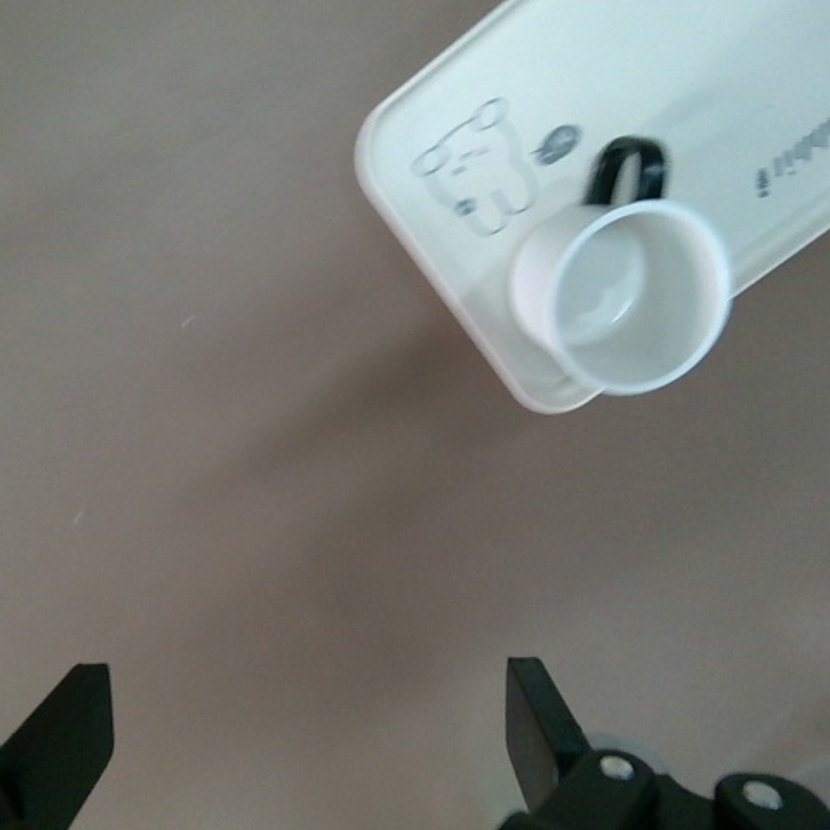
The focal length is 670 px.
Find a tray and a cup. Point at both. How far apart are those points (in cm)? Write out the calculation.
Tray: pixel (770, 99), depth ≈ 38.7 cm
Cup: pixel (619, 286), depth ≈ 41.4 cm
Offset in the image plane ≈ 13.0 cm
Depth offset = 41.4 - 38.7 = 2.7 cm
Total distance = √(offset in the image plane² + depth offset²) = √(13.0² + 2.7²) = 13.3 cm
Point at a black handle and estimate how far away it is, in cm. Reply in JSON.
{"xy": [651, 173], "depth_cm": 33.8}
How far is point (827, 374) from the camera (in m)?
0.44
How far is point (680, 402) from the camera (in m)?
0.44
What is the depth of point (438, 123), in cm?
37.8
